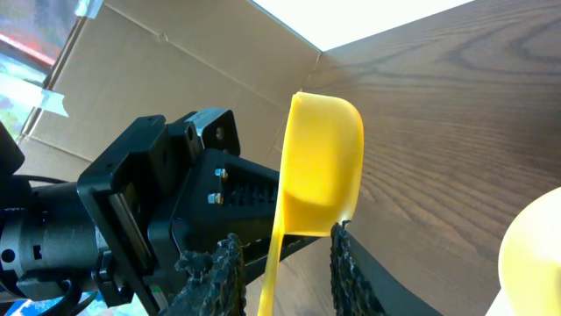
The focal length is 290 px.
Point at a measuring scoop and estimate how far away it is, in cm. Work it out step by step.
Location: (324, 136)
Opposite edges: (277, 203), (352, 214)
Size in pixels = √((352 - 277)² + (214 - 203)²) = 76 px
Actual size ≈ 3.1 cm
Depth = focal length · actual size / size in pixels = 290 · 3.1 / 76 = 11.8 cm
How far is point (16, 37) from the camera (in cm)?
69.6
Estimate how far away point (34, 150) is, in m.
0.740
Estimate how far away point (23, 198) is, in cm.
13.2
